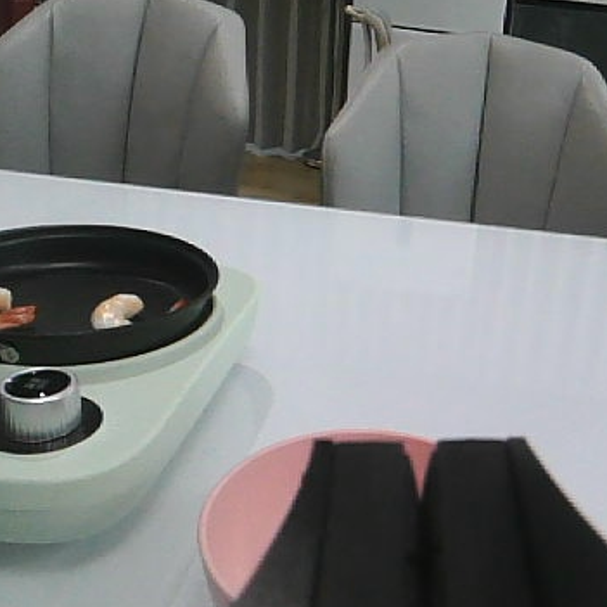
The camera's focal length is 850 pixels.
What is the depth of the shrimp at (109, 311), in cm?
48.8
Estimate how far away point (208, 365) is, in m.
0.459
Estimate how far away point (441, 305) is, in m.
0.711
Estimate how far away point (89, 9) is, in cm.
145.9
